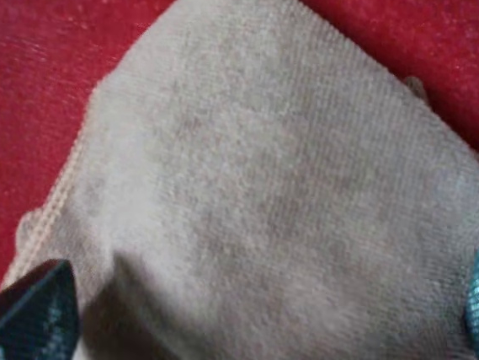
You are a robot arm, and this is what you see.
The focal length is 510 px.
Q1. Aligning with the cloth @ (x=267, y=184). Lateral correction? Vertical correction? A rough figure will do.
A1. 0 inches left, then 1 inch up

